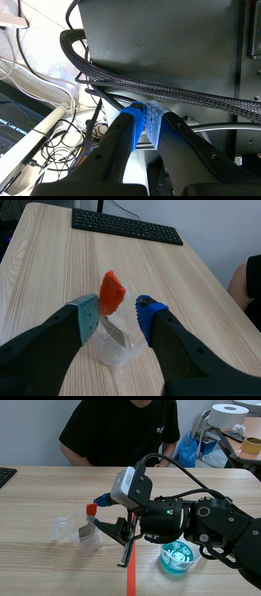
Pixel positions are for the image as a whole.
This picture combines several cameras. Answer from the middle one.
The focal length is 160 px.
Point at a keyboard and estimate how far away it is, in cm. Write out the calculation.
Position in the image: (126, 225)
Edge pixels: (71, 217), (177, 234)
Apparent size = √((177 − 71)² + (234 − 217)²) = 107 px
Physical size ≈ 40.4 cm
Distance = focal length × physical size ÷ apparent size = 160 × 40.4 ÷ 107 = 60.4 cm
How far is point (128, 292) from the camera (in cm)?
37.4
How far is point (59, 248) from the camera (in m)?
0.410
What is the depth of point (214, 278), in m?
0.527
